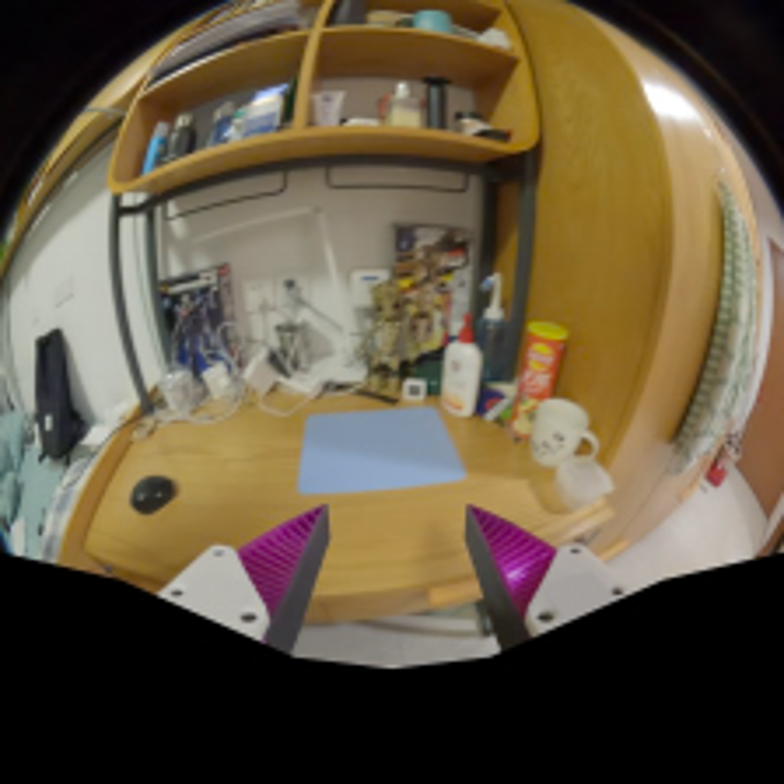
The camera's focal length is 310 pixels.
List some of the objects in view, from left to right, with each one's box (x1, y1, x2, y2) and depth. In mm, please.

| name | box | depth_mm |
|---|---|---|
| black computer mouse | [130, 476, 175, 514] | 356 |
| white power adapter | [161, 368, 200, 416] | 586 |
| white power adapter | [203, 364, 234, 399] | 655 |
| white power adapter | [245, 350, 280, 396] | 656 |
| white power adapter | [276, 374, 326, 399] | 652 |
| blue placemat | [298, 410, 466, 494] | 519 |
| white bottle with red cap | [441, 315, 483, 416] | 551 |
| clear pump bottle | [476, 273, 508, 382] | 651 |
| red chip can | [511, 322, 570, 438] | 456 |
| white mug | [532, 399, 598, 469] | 435 |
| white plastic cup | [556, 455, 612, 511] | 389 |

